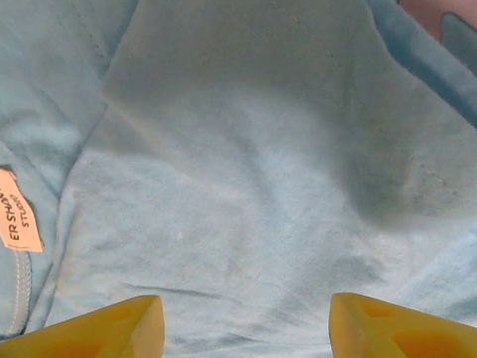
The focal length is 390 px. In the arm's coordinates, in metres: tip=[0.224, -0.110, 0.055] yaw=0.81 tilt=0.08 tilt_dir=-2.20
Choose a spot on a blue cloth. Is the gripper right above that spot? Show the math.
Blue cloth: at (236, 138)
Where the gripper would land: (257, 209)
Error right in the image ≈ -0.006 m
Error up in the image ≈ 0.026 m
Image right, in the arm's axes = (cos(yaw), sin(yaw)) = (cos(0.81), sin(0.81)) = (0.689, 0.724)
Image up, in the arm's axes = (-sin(yaw), cos(yaw)) = (-0.724, 0.689)
Move = error right * image right + error up * image up = -0.006 * (0.689, 0.724) + 0.026 * (-0.724, 0.689) = (-0.023, 0.014) m
Goal = tip + move = (0.224, -0.110) + (-0.023, 0.014) = (0.201, -0.096) m
Distance to move = sqrt((-0.023)^2 + 0.014^2) = 0.027 m
Lined up (within 0.02 m)? 0.027 >= 0.02, so no
